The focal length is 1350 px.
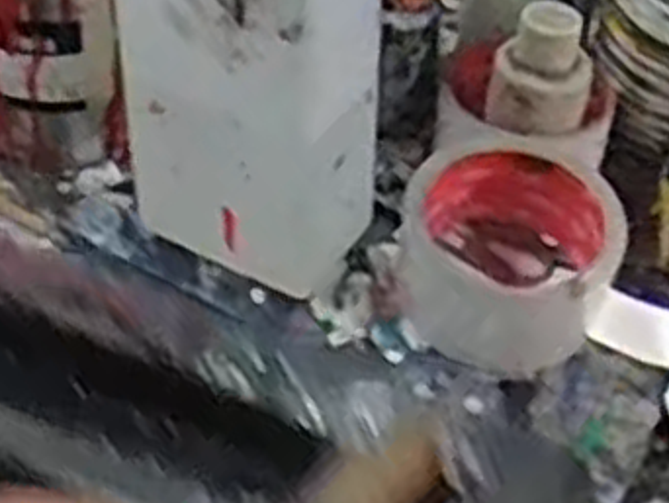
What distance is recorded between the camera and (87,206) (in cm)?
64.1

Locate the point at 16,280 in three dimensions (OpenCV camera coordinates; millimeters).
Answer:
(-115, 11, 485)

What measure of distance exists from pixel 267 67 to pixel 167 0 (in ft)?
0.16

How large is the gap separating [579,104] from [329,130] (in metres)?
0.14

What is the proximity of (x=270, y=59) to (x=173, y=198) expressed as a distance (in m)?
0.11

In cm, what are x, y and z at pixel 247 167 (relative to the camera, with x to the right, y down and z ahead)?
(-3.6, -3.5, 55.7)

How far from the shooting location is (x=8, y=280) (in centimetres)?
48.5

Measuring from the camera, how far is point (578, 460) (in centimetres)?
54.9

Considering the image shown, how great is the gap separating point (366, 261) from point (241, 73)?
13.2 cm

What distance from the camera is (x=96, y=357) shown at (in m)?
0.46

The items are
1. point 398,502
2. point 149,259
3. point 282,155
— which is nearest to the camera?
point 398,502

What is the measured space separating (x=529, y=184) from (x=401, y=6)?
0.10 m

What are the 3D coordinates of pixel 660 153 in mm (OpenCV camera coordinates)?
(156, -47, 658)

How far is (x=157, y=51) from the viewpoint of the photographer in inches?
21.39

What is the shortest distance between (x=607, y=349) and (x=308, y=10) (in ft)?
0.68

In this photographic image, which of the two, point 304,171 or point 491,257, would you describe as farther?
point 491,257

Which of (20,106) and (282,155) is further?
(20,106)

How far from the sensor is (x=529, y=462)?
1.792 ft

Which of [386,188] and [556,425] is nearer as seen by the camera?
[556,425]

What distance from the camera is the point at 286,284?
0.60 m

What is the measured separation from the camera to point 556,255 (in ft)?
2.06

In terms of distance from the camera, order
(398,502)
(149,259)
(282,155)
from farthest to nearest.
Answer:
(149,259), (282,155), (398,502)

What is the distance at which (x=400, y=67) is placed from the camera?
0.65 m
